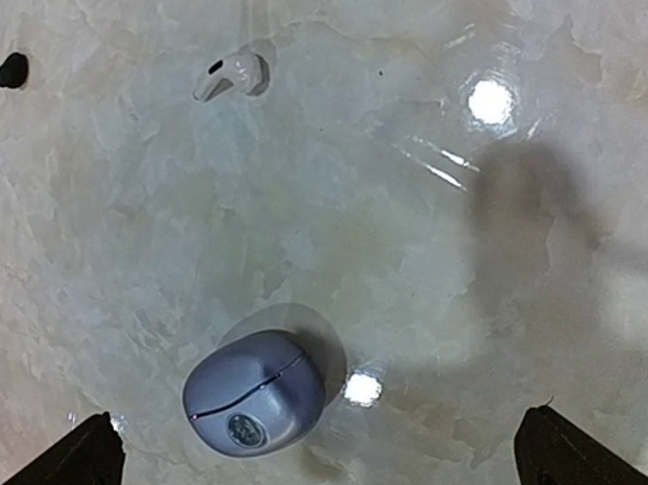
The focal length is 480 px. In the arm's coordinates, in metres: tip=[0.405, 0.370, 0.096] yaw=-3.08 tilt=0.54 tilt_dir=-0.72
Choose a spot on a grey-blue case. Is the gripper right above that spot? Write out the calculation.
Grey-blue case: pixel (253, 394)
Going straight down, the gripper lands at: (406, 326)
Gap right in the picture: about -0.051 m
Gap up in the picture: about -0.023 m
Picture right, in the arm's axes = (cos(yaw), sin(yaw)) = (cos(-3.08), sin(-3.08)) = (-0.998, -0.062)
Picture up, in the arm's axes = (-sin(yaw), cos(yaw)) = (0.062, -0.998)
Move = gap right * picture right + gap up * picture up = -0.051 * (-0.998, -0.062) + (-0.023) * (0.062, -0.998) = (0.049, 0.026) m
Target = tip + move = (0.405, 0.370) + (0.049, 0.026) = (0.454, 0.396) m
Length of the move = sqrt(0.049^2 + 0.026^2) = 0.055 m
Lined up (within 0.02 m)? 0.055 >= 0.02, so no
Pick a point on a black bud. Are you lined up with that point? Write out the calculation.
Black bud: pixel (11, 70)
Going straight down, the gripper lands at: (406, 326)
Gap right in the picture: about -0.222 m
Gap up in the picture: about 0.123 m
Picture right, in the arm's axes = (cos(yaw), sin(yaw)) = (cos(-3.08), sin(-3.08)) = (-0.998, -0.062)
Picture up, in the arm's axes = (-sin(yaw), cos(yaw)) = (0.062, -0.998)
Move = gap right * picture right + gap up * picture up = -0.222 * (-0.998, -0.062) + 0.123 * (0.062, -0.998) = (0.229, -0.109) m
Target = tip + move = (0.405, 0.370) + (0.229, -0.109) = (0.634, 0.261) m
Length of the move = sqrt(0.229^2 + (-0.109)^2) = 0.254 m
Lined up (within 0.02 m)? 0.254 >= 0.02, so no
